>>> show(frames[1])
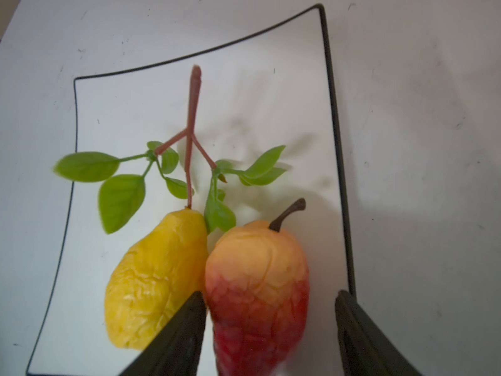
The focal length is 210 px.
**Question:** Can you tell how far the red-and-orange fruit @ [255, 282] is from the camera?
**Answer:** 8.2cm

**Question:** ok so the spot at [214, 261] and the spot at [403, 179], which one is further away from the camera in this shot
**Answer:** The spot at [403, 179]

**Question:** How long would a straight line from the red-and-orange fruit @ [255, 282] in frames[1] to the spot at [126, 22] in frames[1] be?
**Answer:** 27.9cm

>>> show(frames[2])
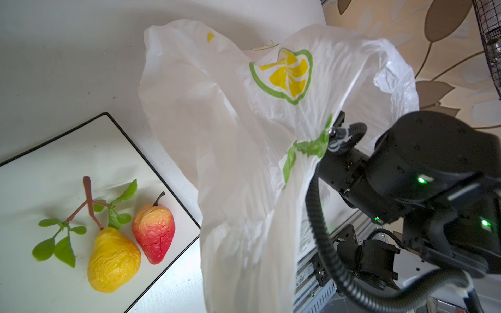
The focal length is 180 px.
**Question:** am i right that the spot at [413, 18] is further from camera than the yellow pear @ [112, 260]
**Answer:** Yes

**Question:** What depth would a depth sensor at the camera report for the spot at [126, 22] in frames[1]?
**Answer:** 23.1cm

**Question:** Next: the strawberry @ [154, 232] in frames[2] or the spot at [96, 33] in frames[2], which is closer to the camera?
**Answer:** The strawberry @ [154, 232] in frames[2]

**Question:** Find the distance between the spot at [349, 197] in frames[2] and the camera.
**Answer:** 20.0cm

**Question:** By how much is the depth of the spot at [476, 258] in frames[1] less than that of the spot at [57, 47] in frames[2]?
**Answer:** 13.4cm

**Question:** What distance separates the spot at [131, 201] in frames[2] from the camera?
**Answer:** 25.0cm

